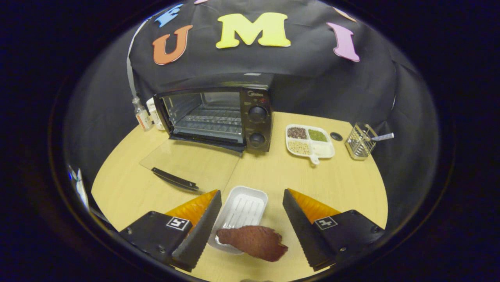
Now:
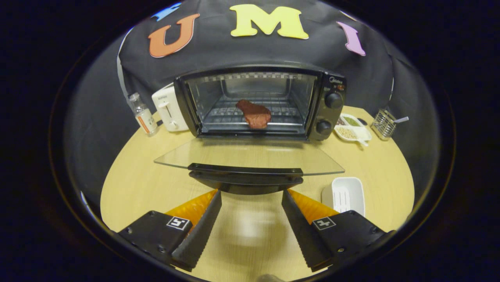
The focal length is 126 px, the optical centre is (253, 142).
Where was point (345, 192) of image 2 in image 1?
[257, 204]
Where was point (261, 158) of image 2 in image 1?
[203, 158]
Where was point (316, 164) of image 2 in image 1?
[244, 171]
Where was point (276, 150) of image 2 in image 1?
[217, 154]
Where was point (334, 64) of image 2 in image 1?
[318, 72]
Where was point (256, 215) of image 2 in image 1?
[179, 195]
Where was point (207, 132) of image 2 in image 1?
[177, 134]
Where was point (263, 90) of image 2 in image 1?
[234, 100]
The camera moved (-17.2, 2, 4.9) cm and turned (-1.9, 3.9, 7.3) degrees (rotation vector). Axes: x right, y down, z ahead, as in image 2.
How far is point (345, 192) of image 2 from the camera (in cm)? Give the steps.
In image 1: (257, 204)
Lens distortion: too large to triangulate
Depth ≈ 18.0 cm
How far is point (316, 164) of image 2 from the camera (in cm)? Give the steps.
In image 1: (244, 171)
Lens distortion: too large to triangulate
Depth ≈ 25.1 cm
